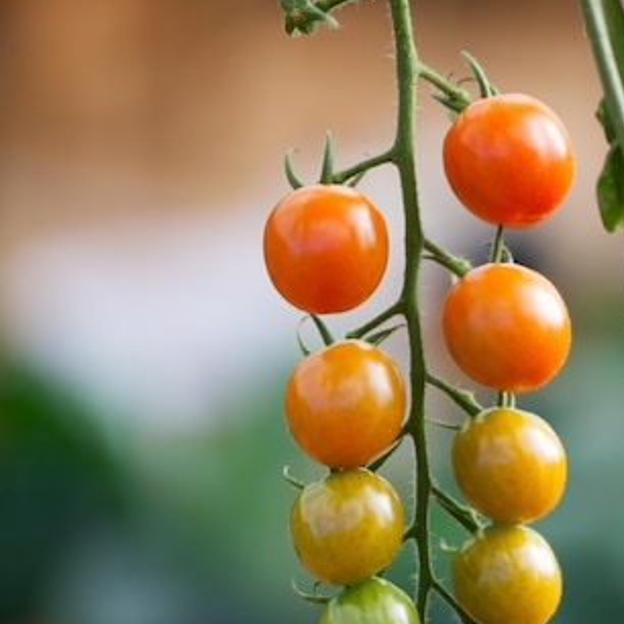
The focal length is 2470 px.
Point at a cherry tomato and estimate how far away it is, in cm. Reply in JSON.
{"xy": [508, 160], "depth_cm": 51.5}
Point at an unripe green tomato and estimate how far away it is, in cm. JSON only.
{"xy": [347, 527], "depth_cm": 51.7}
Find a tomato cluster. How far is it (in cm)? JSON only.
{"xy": [496, 504], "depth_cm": 52.4}
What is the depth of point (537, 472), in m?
0.520
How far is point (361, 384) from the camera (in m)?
0.513
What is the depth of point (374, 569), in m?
0.526
